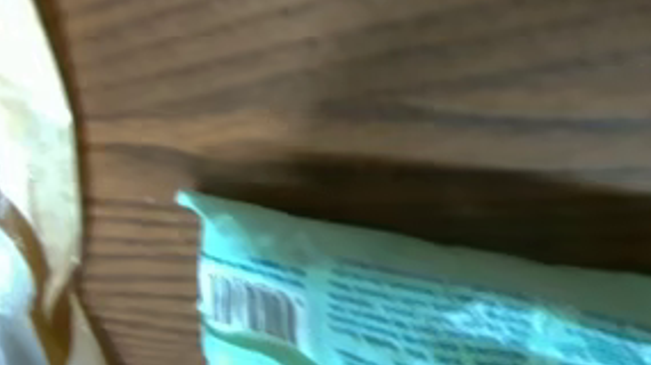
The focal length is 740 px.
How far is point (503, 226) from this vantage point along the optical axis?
0.502ft

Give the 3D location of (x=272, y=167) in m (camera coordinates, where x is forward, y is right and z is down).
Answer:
(0.172, -0.011, -0.004)

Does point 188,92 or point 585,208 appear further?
point 188,92

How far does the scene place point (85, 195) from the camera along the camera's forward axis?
20.0cm

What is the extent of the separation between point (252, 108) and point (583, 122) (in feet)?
0.239

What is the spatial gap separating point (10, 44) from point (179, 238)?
0.195 ft

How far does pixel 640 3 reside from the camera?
12.6cm

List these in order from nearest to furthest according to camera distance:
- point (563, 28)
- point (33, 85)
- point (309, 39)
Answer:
point (563, 28) < point (309, 39) < point (33, 85)

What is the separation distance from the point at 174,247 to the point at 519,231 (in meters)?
0.088

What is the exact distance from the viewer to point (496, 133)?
14.6 cm

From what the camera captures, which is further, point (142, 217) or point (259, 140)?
point (142, 217)

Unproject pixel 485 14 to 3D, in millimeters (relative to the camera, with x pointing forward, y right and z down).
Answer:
(139, 31, -32)

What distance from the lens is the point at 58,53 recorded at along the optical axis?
0.187 meters

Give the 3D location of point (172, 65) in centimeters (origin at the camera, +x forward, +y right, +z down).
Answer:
(17.4, -3.4, -2.7)

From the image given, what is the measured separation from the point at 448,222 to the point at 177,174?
0.068m

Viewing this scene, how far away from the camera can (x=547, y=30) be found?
13.5 cm

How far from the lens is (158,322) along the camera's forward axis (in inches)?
8.10

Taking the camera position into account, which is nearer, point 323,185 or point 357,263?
point 357,263

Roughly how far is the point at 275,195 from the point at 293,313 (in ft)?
0.099

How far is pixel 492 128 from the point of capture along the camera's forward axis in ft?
0.480

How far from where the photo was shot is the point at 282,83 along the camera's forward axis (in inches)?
6.43

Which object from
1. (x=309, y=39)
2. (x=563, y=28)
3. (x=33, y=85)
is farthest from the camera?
(x=33, y=85)

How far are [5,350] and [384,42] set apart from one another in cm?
12.5
